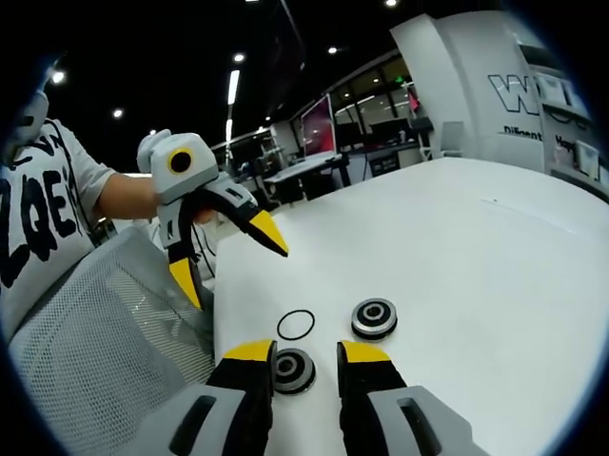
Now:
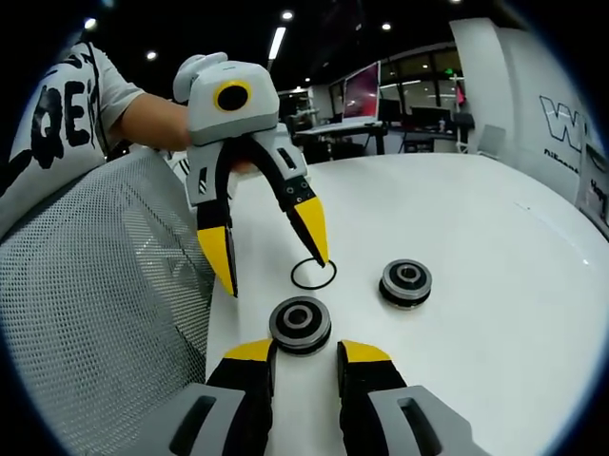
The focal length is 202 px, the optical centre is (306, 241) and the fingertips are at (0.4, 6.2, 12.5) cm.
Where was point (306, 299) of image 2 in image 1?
[291, 350]
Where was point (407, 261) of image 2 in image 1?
[372, 300]
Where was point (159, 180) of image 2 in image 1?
[145, 254]
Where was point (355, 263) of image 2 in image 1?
[329, 309]
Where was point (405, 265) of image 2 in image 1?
[370, 305]
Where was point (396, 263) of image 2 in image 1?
[362, 305]
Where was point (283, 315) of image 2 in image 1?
[274, 365]
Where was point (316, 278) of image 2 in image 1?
[298, 329]
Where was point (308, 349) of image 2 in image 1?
[297, 389]
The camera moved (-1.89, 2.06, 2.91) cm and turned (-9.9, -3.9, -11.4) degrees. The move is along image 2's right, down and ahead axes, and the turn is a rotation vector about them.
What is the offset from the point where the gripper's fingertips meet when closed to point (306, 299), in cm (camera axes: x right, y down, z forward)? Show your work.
Same point in image 1: (291, 350)
Lens distortion: too large to triangulate
Estimated depth ≈ 14.1 cm
Right of the camera ≈ 0.0 cm
Down from the camera ≈ 4.2 cm
Offset = (right, down, depth) − fingertips = (0.0, 4.2, 14.1) − (0.4, 6.2, 12.5) = (-0.4, -2.0, 1.6) cm
Between the fingers? no
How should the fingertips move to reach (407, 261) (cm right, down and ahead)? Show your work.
Same point in image 1: (372, 300)
Lens distortion: too large to triangulate
Estimated depth ≈ 15.5 cm
Right of the camera ≈ 8.6 cm
Down from the camera ≈ 1.7 cm
Offset = (right, down, depth) − fingertips = (8.6, 1.7, 15.5) − (0.4, 6.2, 12.5) = (8.2, -4.5, 3.0) cm
Between the fingers? no
